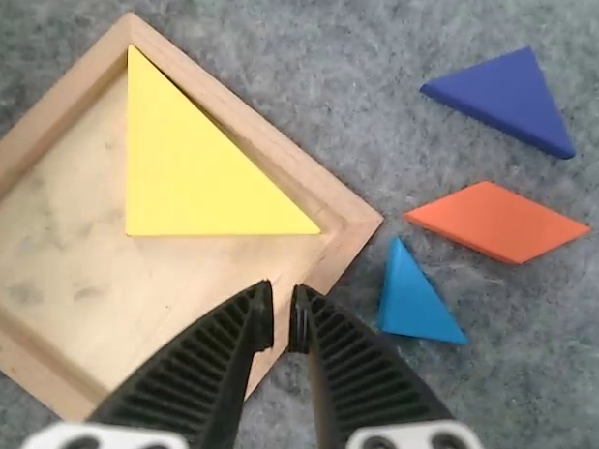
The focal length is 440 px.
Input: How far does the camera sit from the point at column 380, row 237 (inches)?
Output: Close to 6.6 inches.
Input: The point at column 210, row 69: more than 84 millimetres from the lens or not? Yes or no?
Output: Yes
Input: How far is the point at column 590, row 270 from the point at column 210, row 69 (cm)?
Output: Just about 17.2 centimetres.
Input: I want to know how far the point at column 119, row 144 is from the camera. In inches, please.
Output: About 6.4 inches from the camera.
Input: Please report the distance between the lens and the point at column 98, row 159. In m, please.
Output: About 0.161 metres.
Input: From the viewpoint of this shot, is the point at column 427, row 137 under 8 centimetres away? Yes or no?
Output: No
